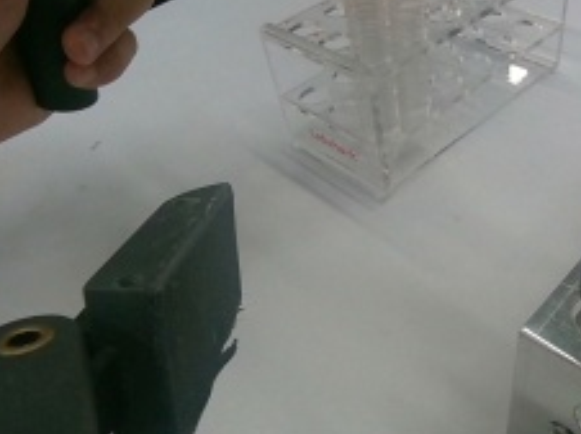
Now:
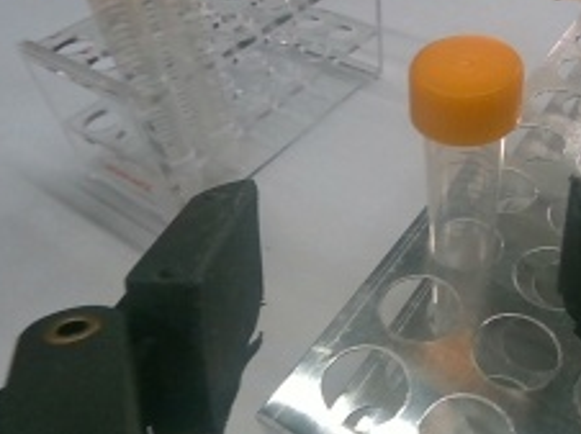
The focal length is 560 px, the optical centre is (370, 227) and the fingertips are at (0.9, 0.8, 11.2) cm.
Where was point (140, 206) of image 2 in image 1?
[339, 173]
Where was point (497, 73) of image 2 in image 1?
out of view
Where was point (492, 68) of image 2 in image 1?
out of view
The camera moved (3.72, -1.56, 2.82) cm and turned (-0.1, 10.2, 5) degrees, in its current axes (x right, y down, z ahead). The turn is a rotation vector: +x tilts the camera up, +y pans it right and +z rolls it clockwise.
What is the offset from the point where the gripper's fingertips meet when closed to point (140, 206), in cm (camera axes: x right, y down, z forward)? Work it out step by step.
Match in image 1: (339, 173)
Lens distortion: small
Corrected for the turn = (339, 173) rotated by (0.1, -10.2, -5) degrees = (232, 178)
Parallax in x = 232 − 140 = 92 px
Pixels from centre = 232 − 370 = -138 px
Depth = (focal length × move right − pixels from centre × move ahead) / parallax = (560 × 3.72 − (-138) × 2.82) / 92 = (2083.2 − (-389.16)) / 92 = 2472.36 / 92 = 26.9 cm
Right of the camera = (x − centre x) × depth / focal length = (140 − 370) × 26.9 / 560 = -11.0 cm
Down from the camera = (y − centre y) × depth / focal length = (206 − 227) × 26.9 / 560 = -1.0 cm
Offset = (right, down, depth) − fingertips = (-11.0, -1.0, 26.9) − (0.9, 0.8, 11.2) = (-11.9, -1.8, 15.7) cm
Between the fingers? no
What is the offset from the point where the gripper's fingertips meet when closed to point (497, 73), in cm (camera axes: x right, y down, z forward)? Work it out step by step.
Match in image 1: out of view, so can't triangulate
Estimated depth ≈ 9.9 cm
Right of the camera = (x − centre x) × depth / focal length = (497 − 370) × 9.9 / 560 = 2.2 cm
Down from the camera = (y − centre y) × depth / focal length = (73 − 227) × 9.9 / 560 = -2.7 cm
Offset = (right, down, depth) − fingertips = (2.2, -2.7, 9.9) − (0.9, 0.8, 11.2) = (1.3, -3.5, -1.3) cm
Between the fingers? no
